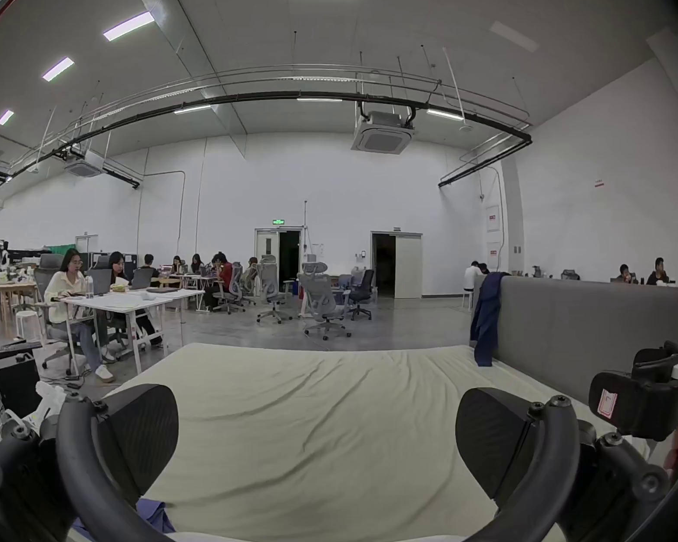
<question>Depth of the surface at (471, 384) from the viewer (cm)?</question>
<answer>101.6 cm</answer>
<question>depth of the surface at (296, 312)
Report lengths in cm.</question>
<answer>503.7 cm</answer>
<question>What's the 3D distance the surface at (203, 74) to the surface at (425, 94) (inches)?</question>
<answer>199.1 in</answer>
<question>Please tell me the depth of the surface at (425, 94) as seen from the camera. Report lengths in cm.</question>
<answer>470.4 cm</answer>
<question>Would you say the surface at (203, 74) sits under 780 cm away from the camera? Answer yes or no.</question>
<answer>yes</answer>
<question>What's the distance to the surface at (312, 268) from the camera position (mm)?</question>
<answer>3217 mm</answer>
